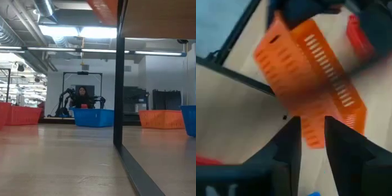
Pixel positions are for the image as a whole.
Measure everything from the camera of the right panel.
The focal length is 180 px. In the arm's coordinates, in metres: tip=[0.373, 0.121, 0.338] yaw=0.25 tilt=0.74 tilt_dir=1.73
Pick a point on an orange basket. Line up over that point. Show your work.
Orange basket: pixel (308, 78)
Going straight down, the gripper lands at: (289, 156)
Error right in the image ≈ 0.005 m
Error up in the image ≈ 0.060 m
Image right, in the arm's axes = (cos(yaw), sin(yaw)) = (cos(0.25), sin(0.25)) = (0.969, 0.247)
Image up, in the arm's axes = (-sin(yaw), cos(yaw)) = (-0.247, 0.969)
Move = error right × image right + error up × image up = 0.005 × (0.969, 0.247) + 0.060 × (-0.247, 0.969) = (-0.010, 0.059) m
New position = tip + move = (0.373, 0.121) + (-0.010, 0.059) = (0.363, 0.180) m
Distance to move = √((-0.010)² + 0.059²) = 0.060 m
Lined up to begin with (within 0.02 m)? 0.060 ≥ 0.02, so no
